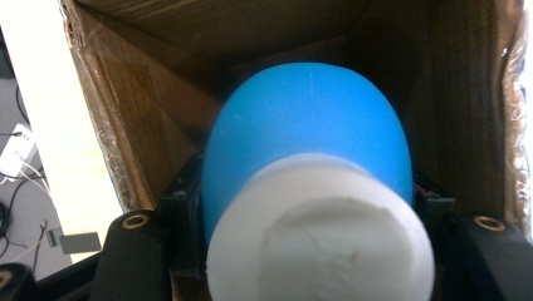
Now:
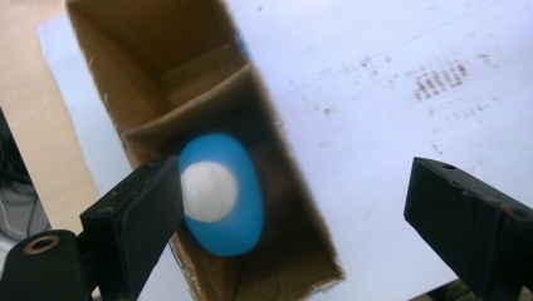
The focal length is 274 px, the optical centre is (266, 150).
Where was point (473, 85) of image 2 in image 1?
out of view
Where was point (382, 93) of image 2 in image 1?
out of view
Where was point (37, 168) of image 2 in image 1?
[20, 56]
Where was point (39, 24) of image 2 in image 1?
out of view
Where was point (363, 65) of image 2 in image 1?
out of view
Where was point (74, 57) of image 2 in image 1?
out of view
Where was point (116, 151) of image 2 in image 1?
hidden
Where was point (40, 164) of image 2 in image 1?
[25, 52]
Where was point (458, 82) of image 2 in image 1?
out of view
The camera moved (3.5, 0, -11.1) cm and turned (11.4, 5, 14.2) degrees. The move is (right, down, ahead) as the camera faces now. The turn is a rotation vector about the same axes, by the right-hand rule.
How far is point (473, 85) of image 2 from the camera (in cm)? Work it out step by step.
Match in image 1: out of view, so can't triangulate
Depth by eye ~ 34.2 cm
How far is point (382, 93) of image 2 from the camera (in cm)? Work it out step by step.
Match in image 1: out of view, so can't triangulate
Depth by eye ~ 34.2 cm
